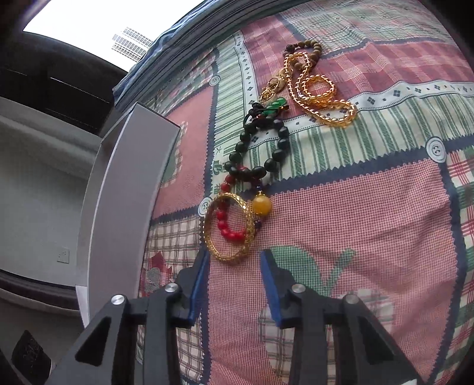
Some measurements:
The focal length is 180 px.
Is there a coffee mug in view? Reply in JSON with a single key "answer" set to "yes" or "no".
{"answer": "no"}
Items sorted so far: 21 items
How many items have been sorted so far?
21 items
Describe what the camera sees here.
Several pieces of beaded and chain jewellery lie on a patchwork cloth with pink, green and dark blue areas. Two dark gripper fingers reach in from the bottom of the view. A plain pale object stands along the left side of the cloth.
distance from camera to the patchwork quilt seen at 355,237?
around 10.9 cm
